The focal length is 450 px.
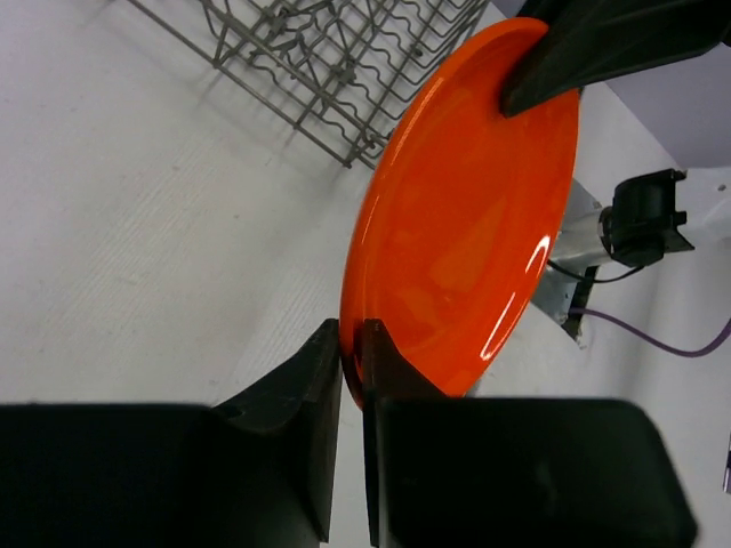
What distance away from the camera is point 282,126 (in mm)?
427

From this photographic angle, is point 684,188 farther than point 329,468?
Yes

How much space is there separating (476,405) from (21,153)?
0.406 m

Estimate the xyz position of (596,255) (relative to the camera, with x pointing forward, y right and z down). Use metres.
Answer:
(0.517, 0.265, -0.029)

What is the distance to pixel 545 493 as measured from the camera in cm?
3.0

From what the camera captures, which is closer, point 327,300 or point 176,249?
point 176,249

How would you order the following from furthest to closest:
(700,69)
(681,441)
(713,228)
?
(681,441) → (700,69) → (713,228)

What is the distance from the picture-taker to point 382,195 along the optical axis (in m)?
0.125

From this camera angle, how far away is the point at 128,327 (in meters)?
0.343

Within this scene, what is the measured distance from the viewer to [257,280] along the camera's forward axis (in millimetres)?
395

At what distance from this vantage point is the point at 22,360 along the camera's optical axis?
1.014ft

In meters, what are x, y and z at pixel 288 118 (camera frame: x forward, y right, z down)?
(0.426, -0.077, -0.155)

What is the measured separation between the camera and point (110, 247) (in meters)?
0.344

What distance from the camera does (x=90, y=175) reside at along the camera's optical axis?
34.4cm

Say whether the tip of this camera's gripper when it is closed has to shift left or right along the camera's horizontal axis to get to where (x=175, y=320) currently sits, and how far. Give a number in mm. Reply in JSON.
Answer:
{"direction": "left", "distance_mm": 151}

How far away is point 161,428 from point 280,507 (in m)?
0.036

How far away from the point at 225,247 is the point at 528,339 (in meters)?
0.361

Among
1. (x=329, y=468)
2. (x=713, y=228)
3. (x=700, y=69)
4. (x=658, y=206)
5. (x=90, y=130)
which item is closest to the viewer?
(x=329, y=468)

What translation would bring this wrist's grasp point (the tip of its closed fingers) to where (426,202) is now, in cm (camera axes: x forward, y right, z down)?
(1.9, 2.8, -4.5)

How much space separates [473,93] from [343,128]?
0.325 metres

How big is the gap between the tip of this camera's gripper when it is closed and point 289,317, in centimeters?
26.4

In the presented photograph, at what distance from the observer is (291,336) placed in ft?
1.323

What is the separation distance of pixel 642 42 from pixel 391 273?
0.119 meters

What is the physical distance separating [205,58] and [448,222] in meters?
0.331

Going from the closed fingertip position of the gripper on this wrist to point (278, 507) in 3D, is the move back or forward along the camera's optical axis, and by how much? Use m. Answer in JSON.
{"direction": "back", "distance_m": 0.089}

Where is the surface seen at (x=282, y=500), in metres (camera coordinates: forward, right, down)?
(0.060, -0.012, 0.030)

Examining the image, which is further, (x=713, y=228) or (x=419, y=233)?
(x=713, y=228)
